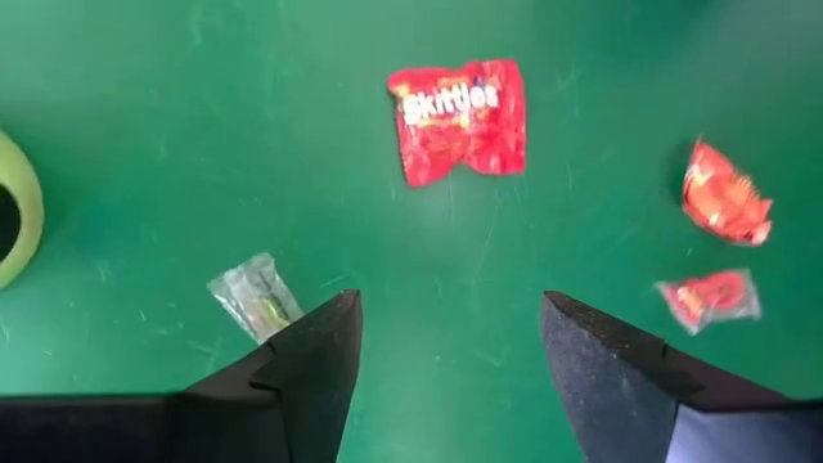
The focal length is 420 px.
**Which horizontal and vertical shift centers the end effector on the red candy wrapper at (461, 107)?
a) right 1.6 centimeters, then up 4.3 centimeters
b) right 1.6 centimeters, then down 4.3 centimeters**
a

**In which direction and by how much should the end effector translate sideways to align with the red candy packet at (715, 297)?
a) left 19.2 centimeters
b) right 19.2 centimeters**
b

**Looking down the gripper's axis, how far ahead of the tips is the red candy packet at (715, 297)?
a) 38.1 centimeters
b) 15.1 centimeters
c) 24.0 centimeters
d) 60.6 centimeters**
b

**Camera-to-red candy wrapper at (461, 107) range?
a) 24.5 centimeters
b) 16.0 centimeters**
a

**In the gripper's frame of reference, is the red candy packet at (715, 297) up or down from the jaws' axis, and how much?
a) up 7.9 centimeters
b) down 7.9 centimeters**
b

